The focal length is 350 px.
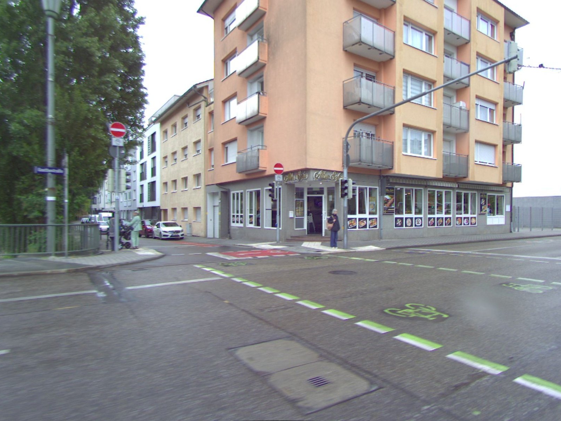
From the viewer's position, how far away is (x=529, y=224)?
102 feet

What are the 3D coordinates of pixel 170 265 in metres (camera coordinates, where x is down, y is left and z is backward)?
(1.51, 3.13, -9.84)

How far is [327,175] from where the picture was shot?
1755 cm

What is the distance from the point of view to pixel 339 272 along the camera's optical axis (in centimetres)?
876

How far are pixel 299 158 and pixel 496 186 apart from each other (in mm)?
19018

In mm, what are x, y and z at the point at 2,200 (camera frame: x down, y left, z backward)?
(-386, 11098, -13793)

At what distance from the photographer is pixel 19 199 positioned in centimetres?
1408

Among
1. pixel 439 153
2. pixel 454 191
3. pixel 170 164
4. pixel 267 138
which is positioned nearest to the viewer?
pixel 267 138

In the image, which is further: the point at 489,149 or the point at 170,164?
the point at 170,164

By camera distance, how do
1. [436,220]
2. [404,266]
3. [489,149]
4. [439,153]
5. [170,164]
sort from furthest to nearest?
[170,164], [489,149], [436,220], [439,153], [404,266]

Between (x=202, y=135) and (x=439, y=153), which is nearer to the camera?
(x=439, y=153)

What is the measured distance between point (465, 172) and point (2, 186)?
83.4 ft

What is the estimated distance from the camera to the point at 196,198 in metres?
29.3

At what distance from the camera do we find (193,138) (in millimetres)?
30151

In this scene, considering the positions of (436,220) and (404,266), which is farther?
(436,220)

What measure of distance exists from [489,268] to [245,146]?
605 inches

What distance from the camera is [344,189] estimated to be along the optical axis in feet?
51.3

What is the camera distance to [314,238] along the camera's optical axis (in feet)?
58.6

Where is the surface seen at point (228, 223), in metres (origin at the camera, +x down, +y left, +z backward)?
(0.89, 3.68, -24.43)

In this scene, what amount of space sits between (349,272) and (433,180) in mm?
16382

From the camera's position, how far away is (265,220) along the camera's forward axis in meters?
20.6

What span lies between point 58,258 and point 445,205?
22.9 meters

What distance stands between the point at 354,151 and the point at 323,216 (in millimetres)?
3779
